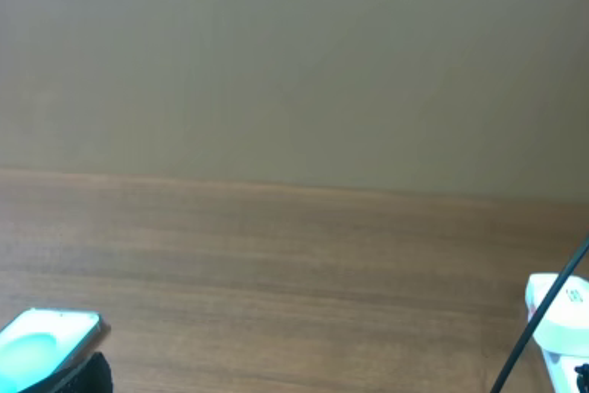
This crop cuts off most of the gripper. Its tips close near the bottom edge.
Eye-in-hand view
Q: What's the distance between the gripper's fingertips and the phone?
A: 13.8 in.
